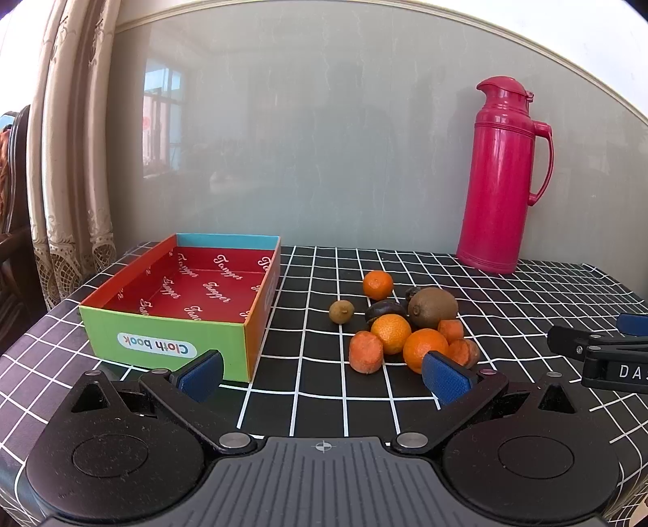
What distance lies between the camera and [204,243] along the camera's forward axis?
1.418 ft

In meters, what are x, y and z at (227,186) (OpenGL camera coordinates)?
(-0.199, 0.192, -0.582)

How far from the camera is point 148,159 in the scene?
551 mm

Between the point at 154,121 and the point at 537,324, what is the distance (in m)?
0.804

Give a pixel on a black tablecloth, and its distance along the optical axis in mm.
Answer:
(324, 389), 240 mm

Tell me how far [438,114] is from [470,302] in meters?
0.390

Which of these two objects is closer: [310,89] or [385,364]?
[385,364]

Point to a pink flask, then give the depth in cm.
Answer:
(504, 178), 46.0 cm

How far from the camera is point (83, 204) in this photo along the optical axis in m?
0.491

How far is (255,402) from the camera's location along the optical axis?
0.221 meters

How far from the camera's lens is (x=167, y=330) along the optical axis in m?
0.211

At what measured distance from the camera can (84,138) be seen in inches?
17.18

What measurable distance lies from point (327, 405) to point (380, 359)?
0.066 m

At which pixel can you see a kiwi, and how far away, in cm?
[432,307], 31.5 cm

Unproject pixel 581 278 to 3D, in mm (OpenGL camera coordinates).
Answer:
(614, 4, -525)

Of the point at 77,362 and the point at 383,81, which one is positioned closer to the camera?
the point at 77,362

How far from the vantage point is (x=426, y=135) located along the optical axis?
21.21 inches

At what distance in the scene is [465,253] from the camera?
55.4cm

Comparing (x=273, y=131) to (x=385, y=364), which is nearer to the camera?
(x=385, y=364)

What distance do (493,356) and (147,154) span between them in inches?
28.59

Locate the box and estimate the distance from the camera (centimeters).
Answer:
(170,337), 21.4 centimeters
